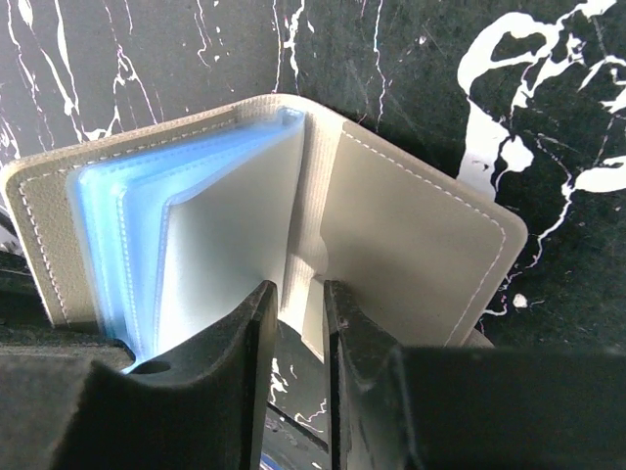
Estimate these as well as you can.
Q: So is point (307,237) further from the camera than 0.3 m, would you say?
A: Nope
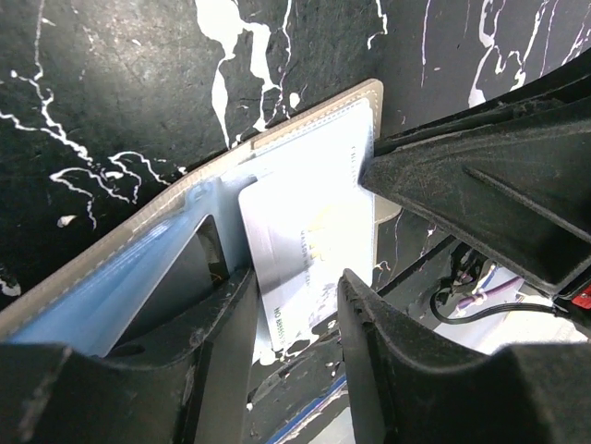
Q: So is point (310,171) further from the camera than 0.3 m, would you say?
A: Nope
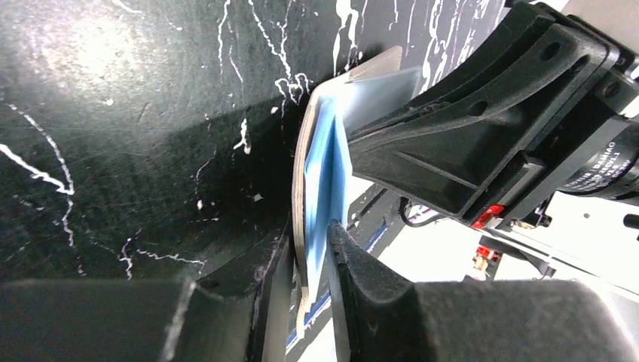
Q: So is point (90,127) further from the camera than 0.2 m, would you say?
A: Nope
